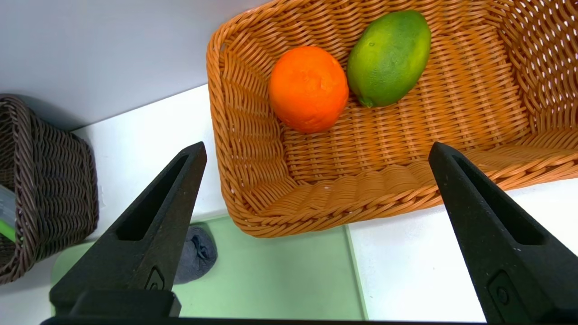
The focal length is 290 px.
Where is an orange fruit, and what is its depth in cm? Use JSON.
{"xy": [308, 84], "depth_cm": 23.9}
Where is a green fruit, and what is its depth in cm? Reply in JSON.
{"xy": [390, 52], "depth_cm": 23.2}
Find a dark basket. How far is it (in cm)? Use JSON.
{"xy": [47, 158], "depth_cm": 32.0}
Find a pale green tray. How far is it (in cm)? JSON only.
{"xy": [280, 278], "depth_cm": 30.1}
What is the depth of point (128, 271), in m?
0.064
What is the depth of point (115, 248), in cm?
7.0
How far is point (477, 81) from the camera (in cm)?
26.7
